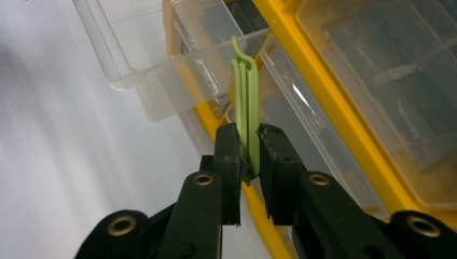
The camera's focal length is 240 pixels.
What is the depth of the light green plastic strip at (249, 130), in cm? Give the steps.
True size ≈ 4.7 cm
Edges: (243, 53), (253, 178)
Size in pixels = √((253 - 243)² + (178 - 53)²) = 125 px
Depth = focal length × true size / size in pixels = 240 × 4.7 / 125 = 9.0 cm
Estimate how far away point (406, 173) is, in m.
0.11
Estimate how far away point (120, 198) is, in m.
0.27
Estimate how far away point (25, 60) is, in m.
0.30
